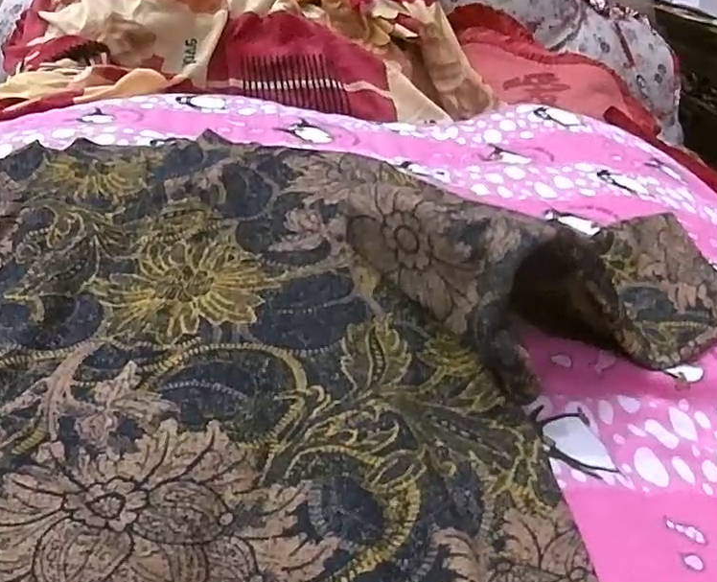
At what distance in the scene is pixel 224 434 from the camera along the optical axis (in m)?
0.234

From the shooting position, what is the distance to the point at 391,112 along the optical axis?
2.652 feet

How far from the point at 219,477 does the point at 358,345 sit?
0.328ft

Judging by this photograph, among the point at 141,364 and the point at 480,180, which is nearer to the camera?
the point at 141,364

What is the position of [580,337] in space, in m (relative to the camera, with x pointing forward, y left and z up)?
(0.325, -0.130, -0.020)

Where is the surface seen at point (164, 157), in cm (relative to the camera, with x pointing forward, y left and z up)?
(38.4, 12.7, 9.6)

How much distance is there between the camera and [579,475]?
239mm

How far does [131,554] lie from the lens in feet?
0.581

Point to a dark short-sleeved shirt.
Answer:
[146, 475]

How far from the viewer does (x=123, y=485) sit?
0.203 metres

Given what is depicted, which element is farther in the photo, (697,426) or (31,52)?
(31,52)

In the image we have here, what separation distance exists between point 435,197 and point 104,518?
211 millimetres

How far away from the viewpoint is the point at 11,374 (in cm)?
24.7

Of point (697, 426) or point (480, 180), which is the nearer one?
point (697, 426)

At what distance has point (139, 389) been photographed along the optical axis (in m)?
0.248

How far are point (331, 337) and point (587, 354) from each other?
0.147 metres

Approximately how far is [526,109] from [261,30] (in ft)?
1.338

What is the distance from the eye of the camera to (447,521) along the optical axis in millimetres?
206
